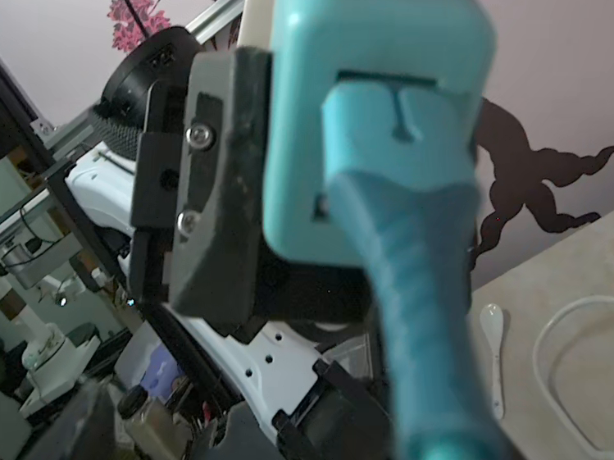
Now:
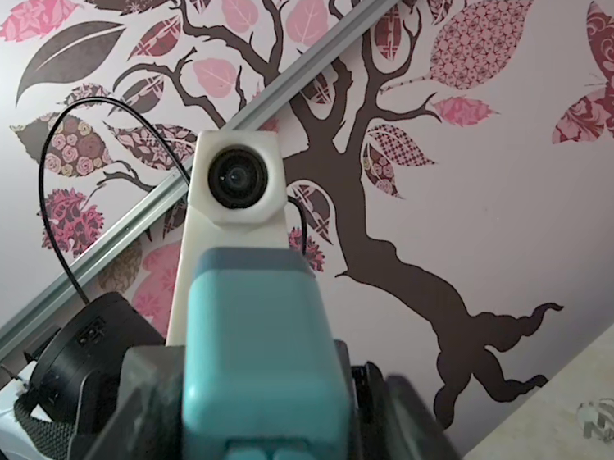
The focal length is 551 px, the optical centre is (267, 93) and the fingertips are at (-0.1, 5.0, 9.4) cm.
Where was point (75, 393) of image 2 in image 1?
[143, 105]
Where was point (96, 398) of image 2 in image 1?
[164, 106]
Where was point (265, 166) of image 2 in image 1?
out of view
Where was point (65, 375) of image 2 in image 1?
[135, 93]
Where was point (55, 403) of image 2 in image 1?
[126, 114]
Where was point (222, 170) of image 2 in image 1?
out of view
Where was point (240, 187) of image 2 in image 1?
out of view
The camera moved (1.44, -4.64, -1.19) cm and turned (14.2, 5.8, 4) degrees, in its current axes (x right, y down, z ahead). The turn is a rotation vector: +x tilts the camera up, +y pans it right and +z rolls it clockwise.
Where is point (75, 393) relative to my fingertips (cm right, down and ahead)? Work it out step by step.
Same point in image 1: (143, 105)
Lens distortion: small, but non-square pixels can throw off triangulation
Depth ~ 23.9 cm
Right of the camera ~ -8.3 cm
Down from the camera ~ 12.2 cm
From the fingertips = (right, down, depth) - fingertips = (-8.3, 12.2, 23.9) - (-0.1, 5.0, 9.4) = (-8.2, 7.2, 14.5) cm
Is that point where the fingertips would close? no
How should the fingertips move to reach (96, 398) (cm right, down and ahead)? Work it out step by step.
Same point in image 1: (164, 106)
Lens distortion: small, but non-square pixels can throw off triangulation
Depth ~ 17.8 cm
Right of the camera ~ -5.5 cm
Down from the camera ~ 9.2 cm
From the fingertips = (right, down, depth) - fingertips = (-5.5, 9.2, 17.8) - (-0.1, 5.0, 9.4) = (-5.4, 4.2, 8.4) cm
Is that point where the fingertips would close? no
